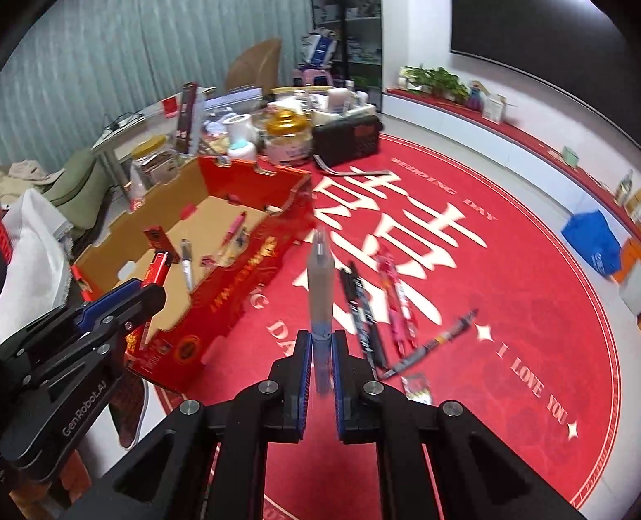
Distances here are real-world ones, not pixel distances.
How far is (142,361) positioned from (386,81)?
225.8 cm

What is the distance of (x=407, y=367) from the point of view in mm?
220

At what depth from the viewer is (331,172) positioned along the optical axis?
45.8cm

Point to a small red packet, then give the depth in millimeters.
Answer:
(419, 387), 202 millimeters

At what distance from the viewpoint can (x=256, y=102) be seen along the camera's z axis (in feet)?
1.767

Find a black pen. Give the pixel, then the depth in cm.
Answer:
(363, 316), 26.3 cm

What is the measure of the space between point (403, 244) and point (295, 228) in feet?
0.483

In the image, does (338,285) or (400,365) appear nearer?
(400,365)

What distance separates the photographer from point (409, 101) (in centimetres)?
155.2

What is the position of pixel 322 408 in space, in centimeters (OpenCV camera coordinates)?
(0.2, 13.6, 20.6)

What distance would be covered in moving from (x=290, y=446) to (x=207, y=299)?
0.508 ft

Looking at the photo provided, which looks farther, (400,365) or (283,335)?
(283,335)

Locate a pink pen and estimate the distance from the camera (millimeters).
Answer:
(396, 296), 273 millimeters

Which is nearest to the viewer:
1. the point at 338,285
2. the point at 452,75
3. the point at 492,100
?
the point at 338,285

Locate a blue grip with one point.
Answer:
[305,389]

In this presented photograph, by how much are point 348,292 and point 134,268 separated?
0.348 metres

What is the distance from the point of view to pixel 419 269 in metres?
0.305

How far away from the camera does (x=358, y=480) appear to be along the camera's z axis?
15.6 cm

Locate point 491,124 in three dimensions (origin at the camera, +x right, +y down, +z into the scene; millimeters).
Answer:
(1085, -887, 1183)

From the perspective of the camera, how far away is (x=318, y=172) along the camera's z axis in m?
0.481

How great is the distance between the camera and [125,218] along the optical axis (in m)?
0.311

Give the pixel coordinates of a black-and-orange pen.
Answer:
(433, 341)
